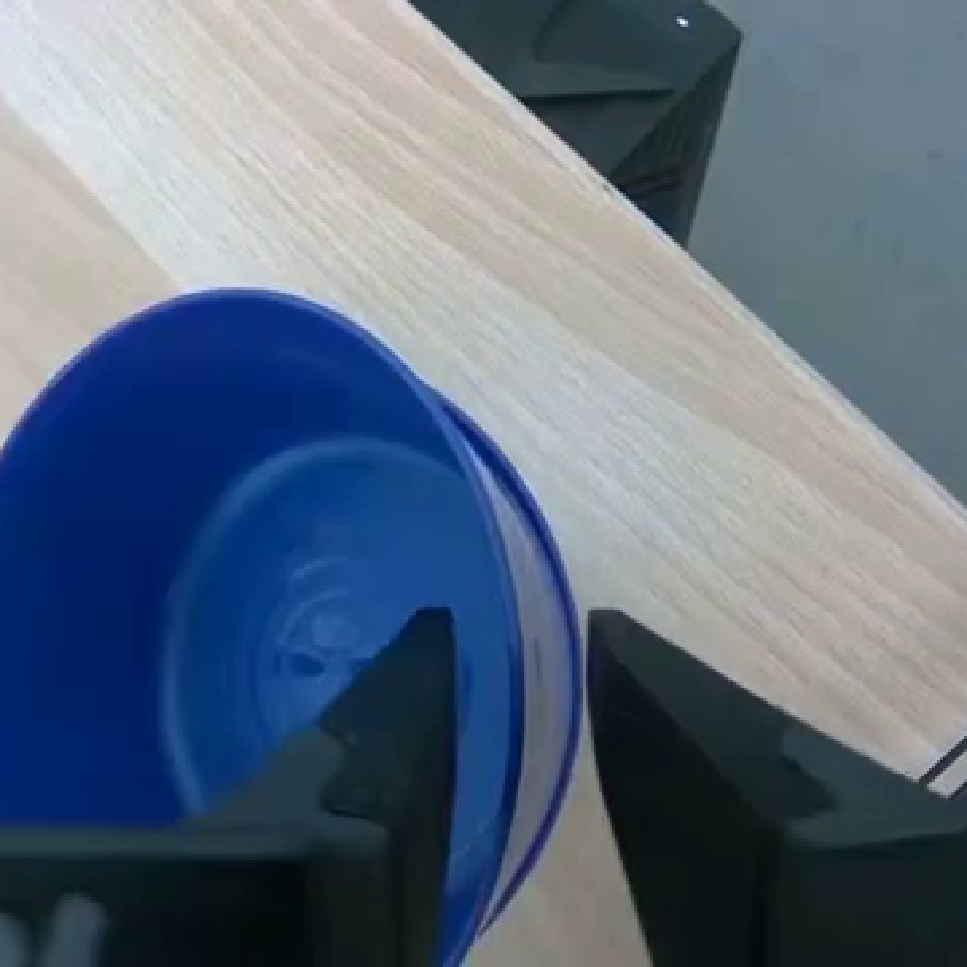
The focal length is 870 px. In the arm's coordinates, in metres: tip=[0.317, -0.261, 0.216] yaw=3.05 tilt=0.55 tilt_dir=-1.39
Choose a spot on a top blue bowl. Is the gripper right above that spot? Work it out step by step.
Top blue bowl: at (226, 514)
Going straight down, the gripper lands at: (546, 637)
Offset right in the picture ≈ -0.065 m
Offset up in the picture ≈ 0.026 m
Picture right, in the arm's axes = (cos(yaw), sin(yaw)) = (cos(3.05), sin(3.05)) = (-0.996, 0.091)
Picture up, in the arm's axes = (-sin(yaw), cos(yaw)) = (-0.091, -0.996)
Move = offset right · picture right + offset up · picture up = -0.065 · (-0.996, 0.091) + 0.026 · (-0.091, -0.996) = (0.062, -0.032) m
Goal = tip + move = (0.317, -0.261) + (0.062, -0.032) = (0.379, -0.293) m
Length of the move = √(0.062² + (-0.032)²) = 0.070 m
Lined up (within 0.02 m)? 0.070 ≥ 0.02, so no
